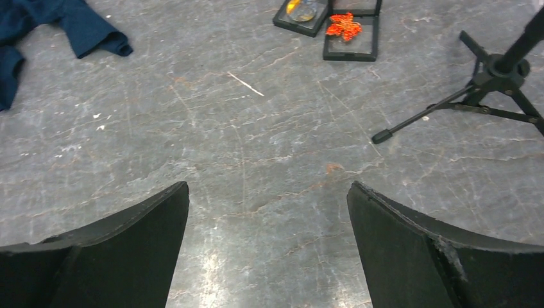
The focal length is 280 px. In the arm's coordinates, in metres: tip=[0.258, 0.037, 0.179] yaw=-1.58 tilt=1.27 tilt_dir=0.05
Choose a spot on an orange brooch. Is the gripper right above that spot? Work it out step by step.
Orange brooch: at (344, 25)
Going straight down, the gripper lands at: (297, 226)
Error right in the image: about 0.074 m
Error up in the image: about 0.258 m
Image right, in the arm's axes = (cos(yaw), sin(yaw)) = (cos(-1.58), sin(-1.58)) = (-0.009, -1.000)
Image up, in the arm's axes = (-sin(yaw), cos(yaw)) = (1.000, -0.009)
Move = error right * image right + error up * image up = 0.074 * (-0.009, -1.000) + 0.258 * (1.000, -0.009) = (0.257, -0.076) m
Goal = tip + move = (0.258, 0.037) + (0.257, -0.076) = (0.515, -0.039) m
Distance to move = sqrt(0.257^2 + (-0.076)^2) = 0.268 m
Lined up (within 0.02 m)? 0.268 >= 0.02, so no
